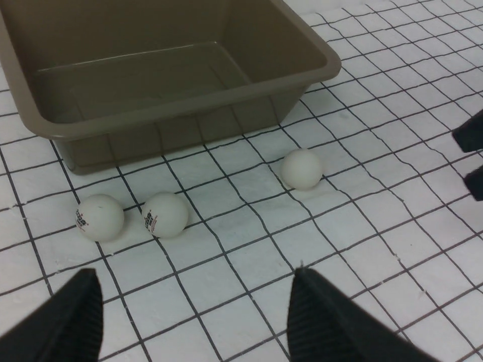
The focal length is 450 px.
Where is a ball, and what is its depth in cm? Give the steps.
Position in the image: (98, 214)
Edges: (76, 217), (124, 217)
Apparent span = 124 - 76 = 48 px
Actual span: about 3.8 cm
Distance from the camera = focal length * actual span / apparent span = 450 * 3.8 / 48 = 35.6 cm
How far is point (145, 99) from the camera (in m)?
0.516
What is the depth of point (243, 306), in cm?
36.9
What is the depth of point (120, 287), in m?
0.367
